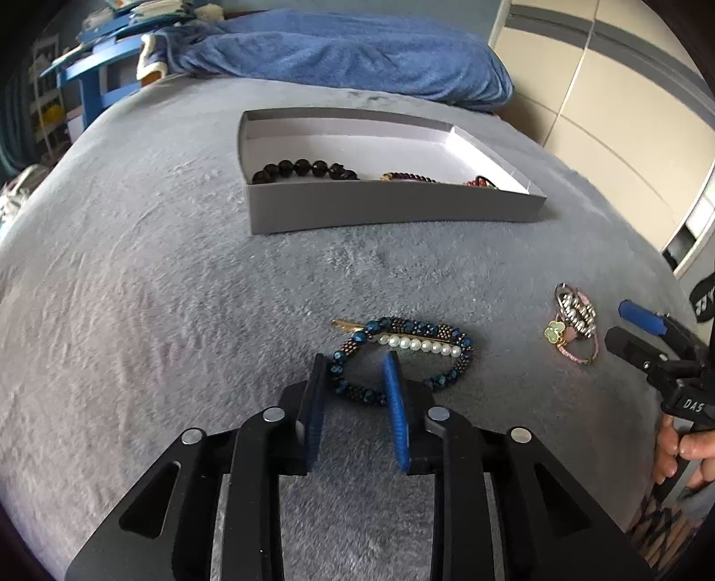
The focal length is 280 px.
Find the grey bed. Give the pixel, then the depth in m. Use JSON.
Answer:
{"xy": [157, 313], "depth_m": 0.115}

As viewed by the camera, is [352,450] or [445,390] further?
[445,390]

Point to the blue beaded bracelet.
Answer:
(402, 353)

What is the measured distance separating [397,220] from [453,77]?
934 mm

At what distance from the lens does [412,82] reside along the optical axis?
73.3 centimetres

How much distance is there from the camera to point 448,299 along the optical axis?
0.158 metres

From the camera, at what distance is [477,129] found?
57.0 cm

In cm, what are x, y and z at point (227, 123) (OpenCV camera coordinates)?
(-18.3, -24.1, 30.0)

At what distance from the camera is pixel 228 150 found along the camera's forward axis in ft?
0.785

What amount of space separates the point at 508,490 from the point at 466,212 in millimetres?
207

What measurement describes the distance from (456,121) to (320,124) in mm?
482

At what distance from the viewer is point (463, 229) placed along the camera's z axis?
21.2cm

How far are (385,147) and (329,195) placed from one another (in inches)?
7.46

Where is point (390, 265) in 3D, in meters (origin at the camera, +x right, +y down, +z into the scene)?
(0.020, -0.018, 0.167)

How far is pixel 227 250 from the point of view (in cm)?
15.1

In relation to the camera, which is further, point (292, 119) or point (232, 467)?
point (292, 119)

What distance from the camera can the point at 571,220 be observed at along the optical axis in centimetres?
31.6

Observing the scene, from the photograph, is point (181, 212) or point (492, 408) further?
point (181, 212)

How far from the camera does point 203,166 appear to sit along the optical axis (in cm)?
21.3
